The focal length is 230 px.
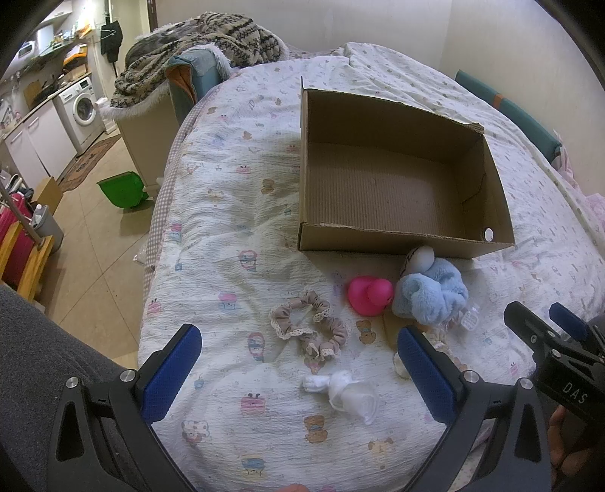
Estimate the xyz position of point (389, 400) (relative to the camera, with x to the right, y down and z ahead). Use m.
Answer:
(0.084, 0.133, 0.176)

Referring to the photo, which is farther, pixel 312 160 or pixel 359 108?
pixel 312 160

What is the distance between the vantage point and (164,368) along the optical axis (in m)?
0.069

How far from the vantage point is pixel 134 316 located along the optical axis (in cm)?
69.1

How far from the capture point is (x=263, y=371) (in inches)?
7.92

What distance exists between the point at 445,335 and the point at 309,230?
194mm

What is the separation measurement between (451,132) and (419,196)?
116 mm

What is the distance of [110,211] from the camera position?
3.109ft

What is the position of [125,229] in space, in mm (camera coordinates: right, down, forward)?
(-843, -137, 894)

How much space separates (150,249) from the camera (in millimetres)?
318

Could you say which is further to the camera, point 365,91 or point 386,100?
point 365,91

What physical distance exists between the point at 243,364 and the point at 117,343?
2.604ft

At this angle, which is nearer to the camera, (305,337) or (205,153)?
(305,337)

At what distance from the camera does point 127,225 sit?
2.965ft

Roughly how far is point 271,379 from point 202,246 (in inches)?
6.45

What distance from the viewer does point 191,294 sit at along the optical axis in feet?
0.752

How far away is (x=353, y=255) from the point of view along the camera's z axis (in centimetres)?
26.8

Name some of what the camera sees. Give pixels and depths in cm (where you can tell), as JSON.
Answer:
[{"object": "beige lace scrunchie", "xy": [338, 330]}, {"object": "pink rubber duck", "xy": [369, 295], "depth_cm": 22.5}, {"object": "green bin", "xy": [123, 189], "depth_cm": 81.7}, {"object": "washing machine", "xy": [81, 108]}, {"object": "empty cardboard box", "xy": [397, 242], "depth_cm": 22.3}, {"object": "blue plush toy", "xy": [431, 291], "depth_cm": 17.6}]
